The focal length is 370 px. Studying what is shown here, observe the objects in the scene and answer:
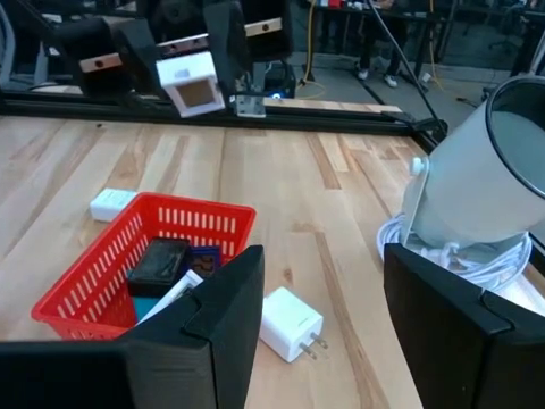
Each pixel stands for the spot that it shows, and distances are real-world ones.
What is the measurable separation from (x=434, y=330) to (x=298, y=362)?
0.228 meters

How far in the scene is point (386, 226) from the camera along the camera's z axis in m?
0.386

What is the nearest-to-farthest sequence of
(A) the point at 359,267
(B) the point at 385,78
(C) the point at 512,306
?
(C) the point at 512,306
(A) the point at 359,267
(B) the point at 385,78

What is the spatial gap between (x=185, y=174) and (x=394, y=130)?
0.406 metres

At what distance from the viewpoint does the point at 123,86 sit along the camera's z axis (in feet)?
1.062

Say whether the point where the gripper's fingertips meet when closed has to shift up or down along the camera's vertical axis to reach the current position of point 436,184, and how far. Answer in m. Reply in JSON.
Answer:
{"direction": "up", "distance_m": 0.035}

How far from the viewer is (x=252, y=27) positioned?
1.046 feet

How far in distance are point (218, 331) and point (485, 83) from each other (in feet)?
16.165

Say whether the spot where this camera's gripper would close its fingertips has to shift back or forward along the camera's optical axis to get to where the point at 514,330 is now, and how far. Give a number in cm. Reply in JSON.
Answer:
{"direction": "back", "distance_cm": 5.1}

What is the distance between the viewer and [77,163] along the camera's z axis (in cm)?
51.4

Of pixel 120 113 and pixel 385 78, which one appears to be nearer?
pixel 120 113

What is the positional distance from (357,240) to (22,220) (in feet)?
1.175

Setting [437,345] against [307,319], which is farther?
[307,319]

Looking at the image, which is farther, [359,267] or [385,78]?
[385,78]

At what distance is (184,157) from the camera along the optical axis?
55.5 cm

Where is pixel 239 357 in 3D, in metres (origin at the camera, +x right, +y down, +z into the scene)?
(-0.007, 0.032, 0.078)

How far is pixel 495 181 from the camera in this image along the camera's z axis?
254 millimetres

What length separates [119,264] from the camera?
324 millimetres

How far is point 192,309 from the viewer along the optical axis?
7.0 centimetres

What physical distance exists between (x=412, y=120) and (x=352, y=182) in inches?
10.83

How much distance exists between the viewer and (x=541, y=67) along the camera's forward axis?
3.227 meters

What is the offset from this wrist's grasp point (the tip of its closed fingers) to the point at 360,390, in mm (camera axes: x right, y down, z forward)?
(46, 117, 157)

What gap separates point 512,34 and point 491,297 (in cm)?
509.8

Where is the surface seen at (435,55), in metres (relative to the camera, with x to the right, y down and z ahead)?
(1.948, -1.785, 4.266)

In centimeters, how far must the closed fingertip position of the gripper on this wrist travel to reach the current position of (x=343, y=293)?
25.0

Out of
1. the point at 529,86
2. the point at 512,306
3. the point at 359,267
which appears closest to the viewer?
the point at 512,306

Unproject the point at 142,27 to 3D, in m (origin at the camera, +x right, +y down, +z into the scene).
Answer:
(-0.101, -0.137, 0.292)
